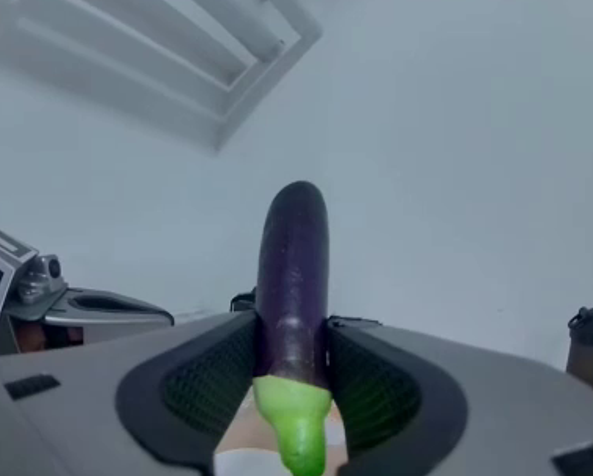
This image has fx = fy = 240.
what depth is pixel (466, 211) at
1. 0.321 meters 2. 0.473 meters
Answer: 2
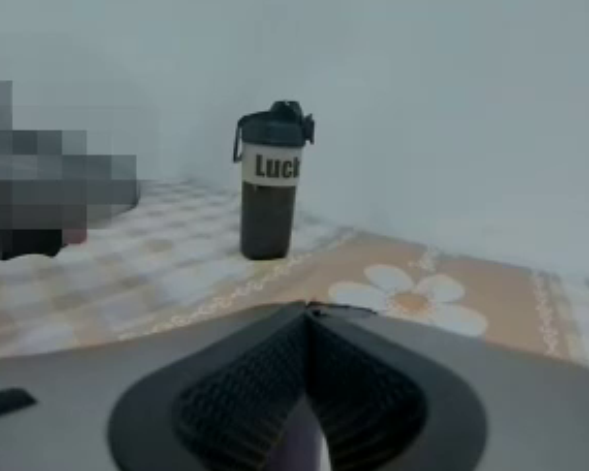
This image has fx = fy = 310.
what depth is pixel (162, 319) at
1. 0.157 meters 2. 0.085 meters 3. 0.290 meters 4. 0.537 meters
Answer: 3
